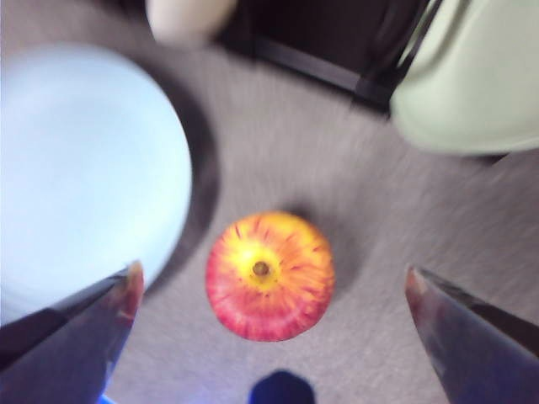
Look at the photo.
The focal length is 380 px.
Distance the end effector must still advance to draw level with the apple located at (270, 275) in m? Round it.
0.05 metres

Tell me the gap between the fingertips and the blue plate located at (96, 162). (in m) Round it.
0.20 metres

Before grasping, in my camera's picture, do I need to go up or down to point straight at the apple located at (270, 275)?
down

